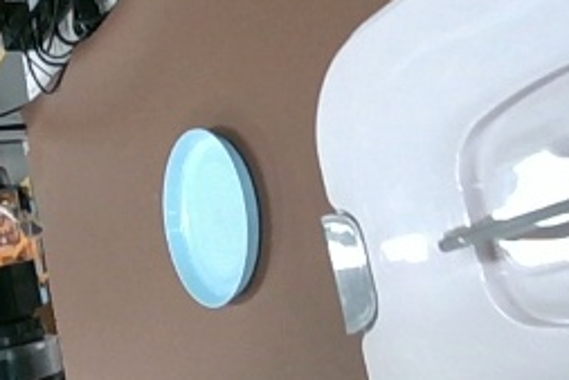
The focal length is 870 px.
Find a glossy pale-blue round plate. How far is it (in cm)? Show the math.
Location: (210, 194)
Edge pixels: (211, 133), (211, 306)
Apparent span = 306 - 133 = 173 px
Real span ≈ 18.4 cm
Depth = focal length × real span / apparent span = 870 × 18.4 / 173 = 92.5 cm
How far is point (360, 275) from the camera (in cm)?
45.8
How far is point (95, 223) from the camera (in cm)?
124.6
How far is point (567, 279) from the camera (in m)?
0.343
